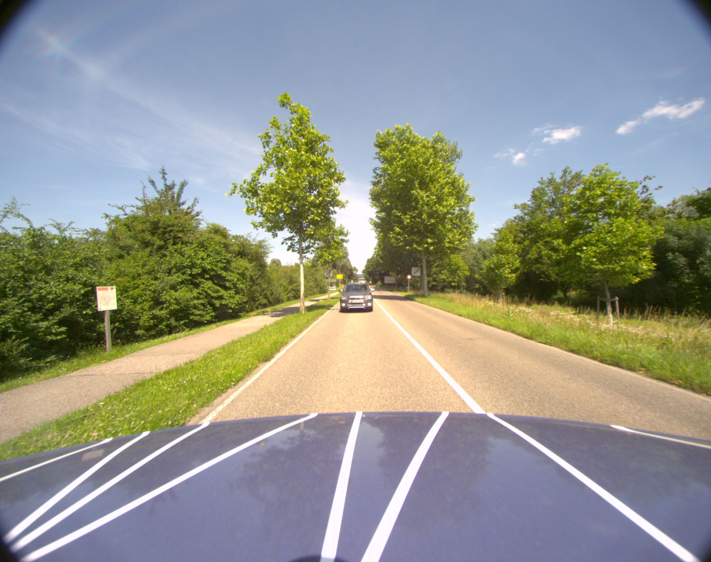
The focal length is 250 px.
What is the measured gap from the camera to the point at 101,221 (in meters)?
11.2

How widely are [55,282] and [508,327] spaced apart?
12.7m

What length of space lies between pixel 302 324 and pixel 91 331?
20.3 feet

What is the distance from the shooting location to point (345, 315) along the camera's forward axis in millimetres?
13603

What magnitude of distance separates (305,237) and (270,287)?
9837mm

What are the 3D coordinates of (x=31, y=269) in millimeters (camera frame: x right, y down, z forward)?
(-7960, -274, 6404)

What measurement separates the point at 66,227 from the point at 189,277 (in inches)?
209

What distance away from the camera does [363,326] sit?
9.68 m

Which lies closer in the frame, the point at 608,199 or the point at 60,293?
the point at 60,293

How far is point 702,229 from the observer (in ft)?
48.0

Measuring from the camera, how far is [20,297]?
5876 millimetres

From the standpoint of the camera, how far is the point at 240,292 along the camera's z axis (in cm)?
1352

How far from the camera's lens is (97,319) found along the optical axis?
7.42 metres

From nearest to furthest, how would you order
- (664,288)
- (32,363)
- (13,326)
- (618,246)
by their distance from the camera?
(13,326) < (32,363) < (618,246) < (664,288)

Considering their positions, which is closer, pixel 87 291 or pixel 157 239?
pixel 87 291

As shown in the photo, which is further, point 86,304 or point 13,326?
point 86,304

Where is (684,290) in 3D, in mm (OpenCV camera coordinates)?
(21439, 660, 16251)

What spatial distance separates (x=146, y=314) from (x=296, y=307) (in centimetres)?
1136

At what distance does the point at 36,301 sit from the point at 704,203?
3364 centimetres

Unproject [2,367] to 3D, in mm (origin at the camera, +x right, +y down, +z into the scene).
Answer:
(-7434, 1820, 5466)

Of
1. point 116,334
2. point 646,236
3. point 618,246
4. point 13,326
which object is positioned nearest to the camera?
point 13,326

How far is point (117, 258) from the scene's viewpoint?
1110 cm

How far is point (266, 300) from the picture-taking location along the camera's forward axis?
19696 millimetres
